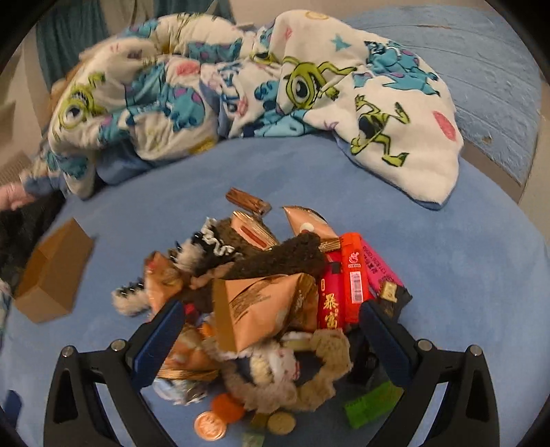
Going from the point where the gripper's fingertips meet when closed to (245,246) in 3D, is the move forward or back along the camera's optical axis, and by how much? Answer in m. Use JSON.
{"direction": "forward", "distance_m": 0.045}

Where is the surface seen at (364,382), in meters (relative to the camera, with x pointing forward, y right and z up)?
(0.107, 0.063, -0.098)

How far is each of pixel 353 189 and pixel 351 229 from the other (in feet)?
0.230

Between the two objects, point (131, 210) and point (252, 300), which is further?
point (131, 210)

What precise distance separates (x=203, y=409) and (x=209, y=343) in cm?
6.3

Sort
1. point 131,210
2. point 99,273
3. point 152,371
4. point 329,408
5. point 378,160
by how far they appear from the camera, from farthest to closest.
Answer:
point 131,210
point 99,273
point 378,160
point 329,408
point 152,371

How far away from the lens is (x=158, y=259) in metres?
0.156

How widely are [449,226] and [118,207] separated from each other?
2.043 feet

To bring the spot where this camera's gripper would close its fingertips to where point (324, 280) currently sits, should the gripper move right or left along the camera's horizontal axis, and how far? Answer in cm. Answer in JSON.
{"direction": "right", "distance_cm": 3.9}

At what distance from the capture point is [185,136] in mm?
452

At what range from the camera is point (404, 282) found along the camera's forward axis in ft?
0.505

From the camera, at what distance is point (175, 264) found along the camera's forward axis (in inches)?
7.36

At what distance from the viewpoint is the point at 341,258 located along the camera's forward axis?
0.169 m

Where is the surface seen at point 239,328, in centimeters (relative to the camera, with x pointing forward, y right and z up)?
(10.1, -1.7, -4.7)

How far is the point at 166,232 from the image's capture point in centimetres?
28.3

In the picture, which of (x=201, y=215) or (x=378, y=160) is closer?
(x=378, y=160)

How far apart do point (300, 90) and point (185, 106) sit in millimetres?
288

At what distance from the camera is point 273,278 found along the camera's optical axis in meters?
0.122

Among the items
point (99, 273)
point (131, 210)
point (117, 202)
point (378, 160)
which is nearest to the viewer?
point (378, 160)

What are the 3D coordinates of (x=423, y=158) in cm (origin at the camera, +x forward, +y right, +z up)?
(20.2, 19.2, 9.9)

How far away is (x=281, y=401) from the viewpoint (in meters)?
0.100

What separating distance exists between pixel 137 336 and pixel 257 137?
1.595 ft

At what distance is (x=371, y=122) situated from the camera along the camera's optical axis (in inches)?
9.62

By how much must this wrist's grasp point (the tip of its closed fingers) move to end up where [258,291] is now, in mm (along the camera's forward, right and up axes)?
(-16, -8, 7)

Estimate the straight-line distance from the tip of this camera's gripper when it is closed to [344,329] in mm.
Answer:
57

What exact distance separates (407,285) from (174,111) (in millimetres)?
572

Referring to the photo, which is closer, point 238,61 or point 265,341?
point 265,341
